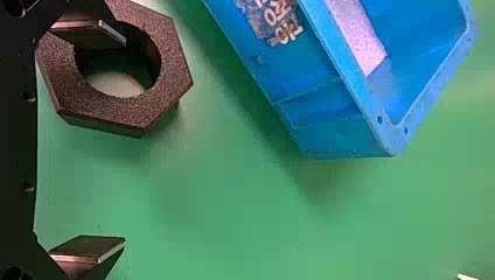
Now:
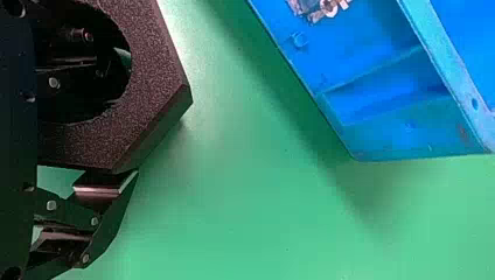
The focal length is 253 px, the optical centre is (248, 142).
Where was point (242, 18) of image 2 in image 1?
[215, 37]
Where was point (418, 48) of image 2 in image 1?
[339, 78]
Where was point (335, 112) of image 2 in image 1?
[289, 118]
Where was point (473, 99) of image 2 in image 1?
[378, 116]
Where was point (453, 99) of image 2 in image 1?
[363, 117]
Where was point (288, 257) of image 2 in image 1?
[246, 233]
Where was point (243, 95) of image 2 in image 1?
[213, 102]
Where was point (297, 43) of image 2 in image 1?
[259, 61]
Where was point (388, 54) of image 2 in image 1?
[323, 78]
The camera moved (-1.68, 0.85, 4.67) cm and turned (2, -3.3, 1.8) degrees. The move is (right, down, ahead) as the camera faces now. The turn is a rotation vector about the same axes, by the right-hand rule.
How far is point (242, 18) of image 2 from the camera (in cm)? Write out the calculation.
In image 1: (215, 37)
Lens distortion: small
Corrected for the turn = (215, 37) rotated by (-2, 3.3, -1.8) degrees = (227, 49)
Parallax in y = 49 - 18 = 31 px
Pixels from centre = 49 - 142 = -93 px
Depth = (focal length · move down - pixels from centre · move ahead) / parallax = (253 · 0.85 - (-93) · 4.67) / 31 = (215.05 - (-434.31)) / 31 = 649.36 / 31 = 20.9 cm
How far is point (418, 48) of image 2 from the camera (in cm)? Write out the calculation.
In image 1: (339, 78)
Lens distortion: small
Corrected for the turn = (339, 78) rotated by (-2, 3.3, -1.8) degrees = (353, 83)
Parallax in x = 353 - 418 = -65 px
Pixels from centre = 353 - 248 = 105 px
Depth = (focal length · move right - pixels from centre · move ahead) / parallax = (253 · (-1.68) - 105 · 4.67) / (-65) = (-425.04 - 490.35) / (-65) = -915.39 / (-65) = 14.1 cm
